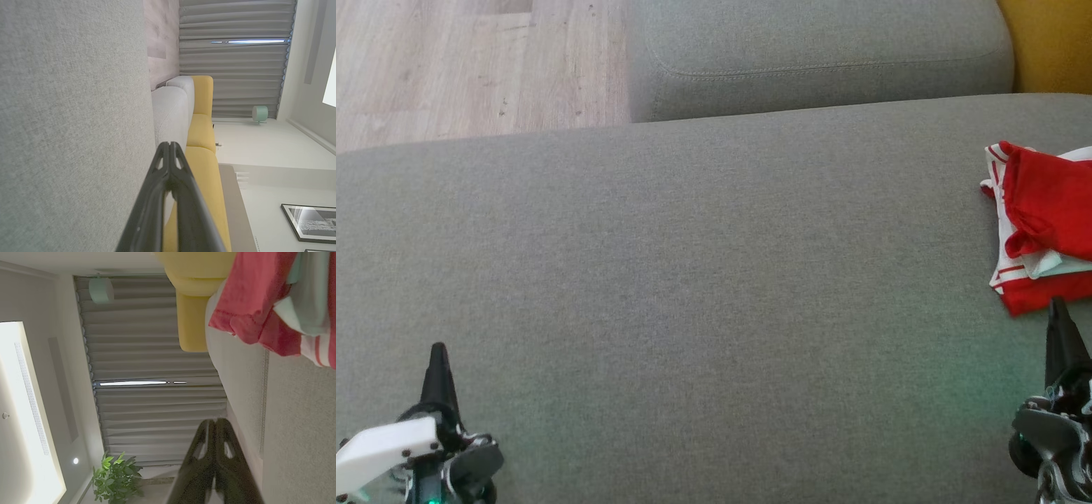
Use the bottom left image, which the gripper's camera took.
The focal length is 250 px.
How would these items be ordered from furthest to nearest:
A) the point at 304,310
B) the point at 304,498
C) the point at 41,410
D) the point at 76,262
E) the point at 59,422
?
the point at 59,422 > the point at 41,410 > the point at 76,262 > the point at 304,498 > the point at 304,310

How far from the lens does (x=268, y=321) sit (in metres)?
0.161

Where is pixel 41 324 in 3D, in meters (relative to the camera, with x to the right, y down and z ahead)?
(-1.506, -0.627, 3.410)

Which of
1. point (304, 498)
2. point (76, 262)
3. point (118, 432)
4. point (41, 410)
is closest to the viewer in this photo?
point (304, 498)

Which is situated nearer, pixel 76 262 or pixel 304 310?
pixel 304 310

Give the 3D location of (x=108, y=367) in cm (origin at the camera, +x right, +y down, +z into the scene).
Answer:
(-85.7, -14.0, 397.7)

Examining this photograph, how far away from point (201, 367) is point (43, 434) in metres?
2.221

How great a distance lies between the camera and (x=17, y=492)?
2716 millimetres

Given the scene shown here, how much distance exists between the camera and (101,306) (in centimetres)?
376.8

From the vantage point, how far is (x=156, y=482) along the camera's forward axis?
140.14 inches

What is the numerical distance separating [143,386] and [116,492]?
61.20 inches

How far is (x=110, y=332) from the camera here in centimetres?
384.8

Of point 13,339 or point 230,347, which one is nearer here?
point 230,347

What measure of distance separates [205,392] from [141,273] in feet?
6.030

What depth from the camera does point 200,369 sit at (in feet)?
12.519

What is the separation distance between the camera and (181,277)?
5.254 ft

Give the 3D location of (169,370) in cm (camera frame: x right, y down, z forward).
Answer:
(3.2, -11.2, 388.1)

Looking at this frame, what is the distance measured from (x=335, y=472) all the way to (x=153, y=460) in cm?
433.8

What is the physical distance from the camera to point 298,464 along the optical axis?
237 mm

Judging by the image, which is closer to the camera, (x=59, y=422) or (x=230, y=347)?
(x=230, y=347)

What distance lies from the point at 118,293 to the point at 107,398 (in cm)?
154.5

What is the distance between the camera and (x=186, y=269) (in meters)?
1.255

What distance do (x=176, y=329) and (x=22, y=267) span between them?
5.999 feet
